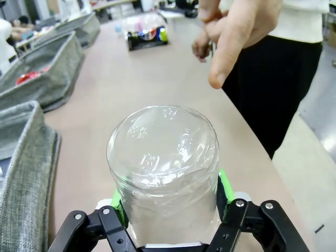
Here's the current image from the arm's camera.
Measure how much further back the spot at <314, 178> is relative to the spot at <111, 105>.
70.5 centimeters

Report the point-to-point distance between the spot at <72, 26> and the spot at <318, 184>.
172.7 centimeters

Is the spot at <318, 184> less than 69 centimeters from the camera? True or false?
False

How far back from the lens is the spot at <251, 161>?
20.6 centimeters

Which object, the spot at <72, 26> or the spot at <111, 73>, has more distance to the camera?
The spot at <72, 26>

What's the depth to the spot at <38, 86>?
29.7 centimeters

